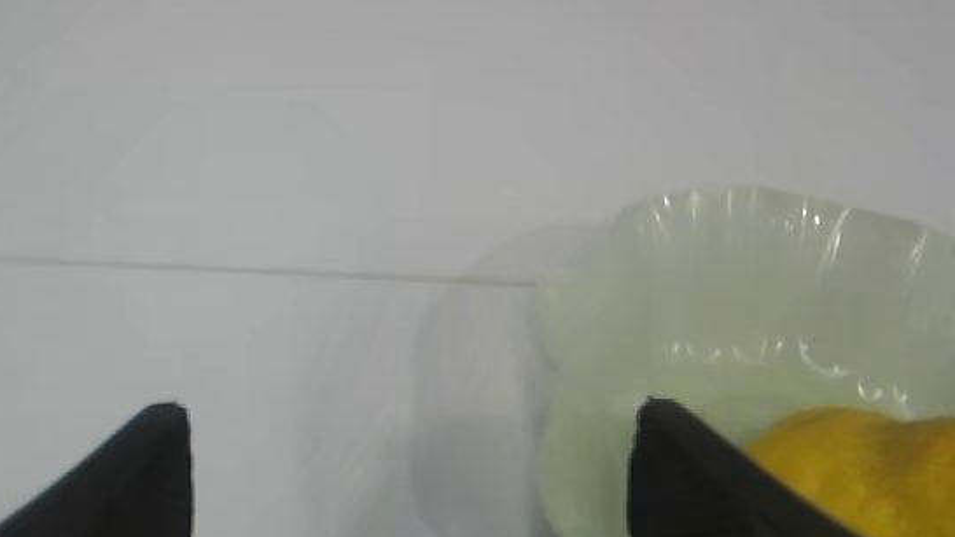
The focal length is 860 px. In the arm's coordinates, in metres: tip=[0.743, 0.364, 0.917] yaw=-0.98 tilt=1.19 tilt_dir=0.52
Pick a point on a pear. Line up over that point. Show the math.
Pear: at (866, 473)
Going straight down, the gripper lands: below the picture
Error right in the picture: about 0.142 m
Error up in the picture: about 0.063 m
Picture right, in the arm's axes = (cos(yaw), sin(yaw)) = (cos(-0.98), sin(-0.98)) = (0.557, -0.830)
Picture up, in the arm's axes = (-sin(yaw), cos(yaw)) = (0.830, 0.557)
Move = error right * picture right + error up * picture up = 0.142 * (0.557, -0.830) + 0.063 * (0.830, 0.557) = (0.131, -0.083) m
New position = tip + move = (0.743, 0.364) + (0.131, -0.083) = (0.874, 0.281) m
Distance to move = sqrt(0.131^2 + (-0.083)^2) = 0.155 m
Lined up before moving (within 0.02 m)? 0.155 >= 0.02, so no
